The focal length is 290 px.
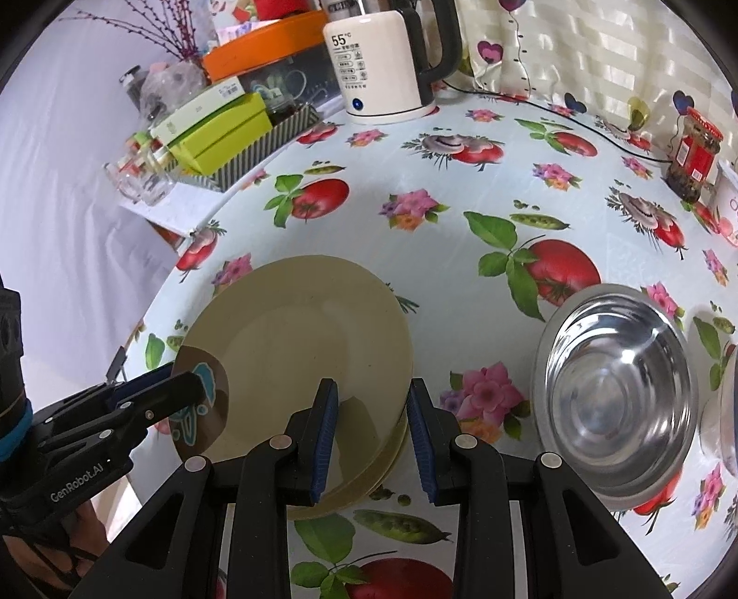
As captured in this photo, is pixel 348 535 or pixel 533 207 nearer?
pixel 348 535

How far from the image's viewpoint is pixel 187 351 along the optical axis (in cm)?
15.8

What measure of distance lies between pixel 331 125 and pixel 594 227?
400mm

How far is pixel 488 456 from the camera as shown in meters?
0.069

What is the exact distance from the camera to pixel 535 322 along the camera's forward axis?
0.169m

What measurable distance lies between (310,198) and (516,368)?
256 millimetres

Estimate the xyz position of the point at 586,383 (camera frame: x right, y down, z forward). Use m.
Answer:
(0.139, 0.052, 0.138)

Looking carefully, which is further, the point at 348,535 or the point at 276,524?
the point at 348,535

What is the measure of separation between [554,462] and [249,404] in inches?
5.84

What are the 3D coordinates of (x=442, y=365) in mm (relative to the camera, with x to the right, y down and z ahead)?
(46, 41, 170)

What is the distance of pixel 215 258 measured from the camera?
0.284 meters

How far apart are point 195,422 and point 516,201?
0.993ft

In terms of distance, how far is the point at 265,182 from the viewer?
0.341 metres

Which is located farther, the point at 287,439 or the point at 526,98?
the point at 526,98

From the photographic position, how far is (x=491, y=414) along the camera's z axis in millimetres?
147

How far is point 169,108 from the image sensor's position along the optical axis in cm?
48.4

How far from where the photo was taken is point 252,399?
145mm

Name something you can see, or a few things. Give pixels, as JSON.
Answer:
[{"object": "white bowl", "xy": [727, 415]}, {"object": "white tub", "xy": [731, 206]}, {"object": "red-lidded jar", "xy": [695, 155]}, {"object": "steel bowl", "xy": [615, 393]}]
